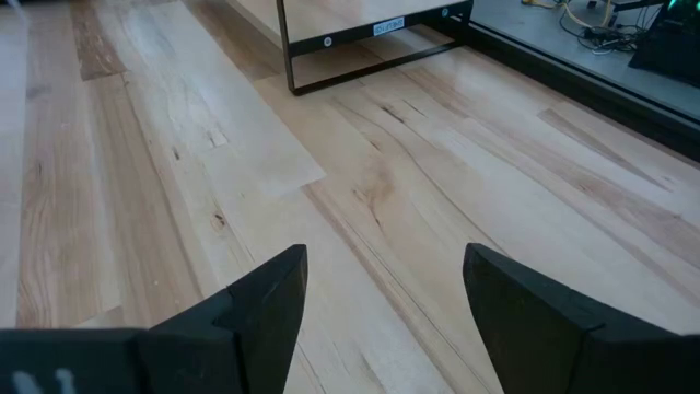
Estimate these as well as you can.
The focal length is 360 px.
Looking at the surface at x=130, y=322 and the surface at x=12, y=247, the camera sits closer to the surface at x=130, y=322.
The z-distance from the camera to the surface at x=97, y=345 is 3.5 cm.
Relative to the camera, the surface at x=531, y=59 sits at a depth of 32.7 cm.
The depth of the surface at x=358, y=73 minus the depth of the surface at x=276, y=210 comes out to 11.8 cm.
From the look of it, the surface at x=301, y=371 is 15.2 cm from the camera.
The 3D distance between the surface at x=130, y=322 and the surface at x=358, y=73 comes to 26.8 cm.
